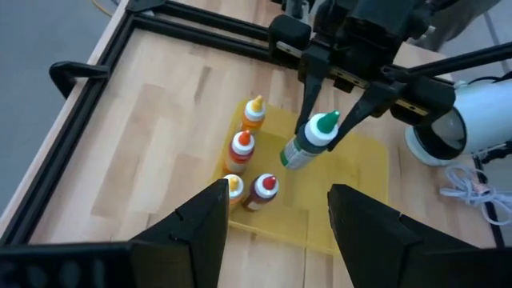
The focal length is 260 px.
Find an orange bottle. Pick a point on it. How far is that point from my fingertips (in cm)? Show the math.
Where the fingertips would meet: pixel (282, 191), depth ≈ 11.0 cm
Orange bottle: pixel (253, 117), depth ≈ 35.1 cm
Ahead = object depth - fingertip depth = 35.1 - 11.0 = 24.1 cm
Right of the fingertips ≈ -1.7 cm
Down from the fingertips ≈ -5.9 cm
Distance = √(ahead² + right² + down²) = √(24.1² + (-1.7)² + (-5.9)²) = 24.9 cm
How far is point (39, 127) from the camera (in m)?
1.18
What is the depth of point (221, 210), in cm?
8.9
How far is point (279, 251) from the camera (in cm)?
37.6
